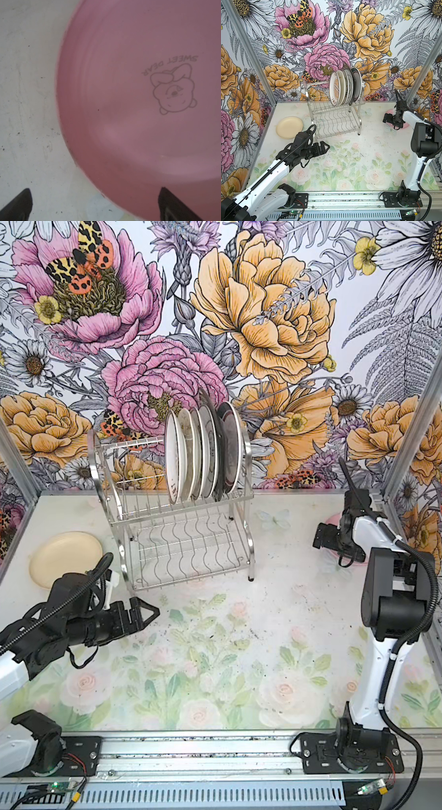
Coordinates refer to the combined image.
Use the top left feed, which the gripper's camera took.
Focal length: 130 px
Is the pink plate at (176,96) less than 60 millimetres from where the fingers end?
no
